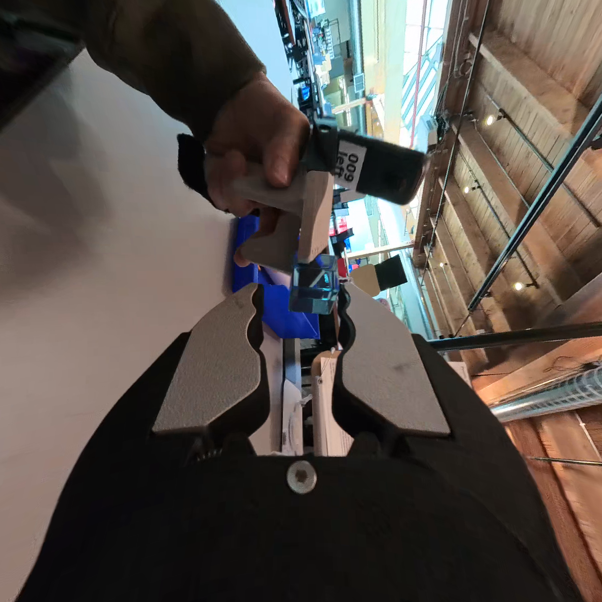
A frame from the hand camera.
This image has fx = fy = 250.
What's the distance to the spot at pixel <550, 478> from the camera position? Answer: Close to 3.988 meters.
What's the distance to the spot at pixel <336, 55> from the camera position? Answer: Close to 4.709 meters.
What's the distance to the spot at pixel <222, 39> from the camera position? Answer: Close to 0.186 meters.
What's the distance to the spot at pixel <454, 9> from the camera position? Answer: Close to 3.724 meters.
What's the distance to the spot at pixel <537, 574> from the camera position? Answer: Close to 0.040 meters.
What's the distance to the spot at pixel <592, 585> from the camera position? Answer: Close to 3.438 meters.
